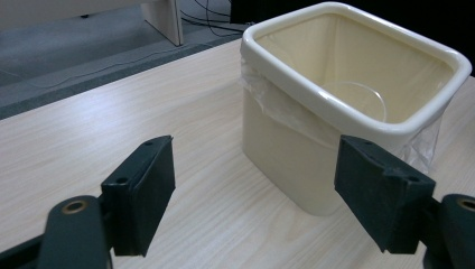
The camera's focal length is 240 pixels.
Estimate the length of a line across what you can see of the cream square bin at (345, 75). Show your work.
Actual size ≈ 21.5 cm
Opposite edges: (291, 198), (374, 15)
Apparent size = √((374 - 291)² + (198 - 15)²) = 201 px
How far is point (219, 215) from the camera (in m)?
0.26
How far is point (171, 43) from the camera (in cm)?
179.1
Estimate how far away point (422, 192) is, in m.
0.06
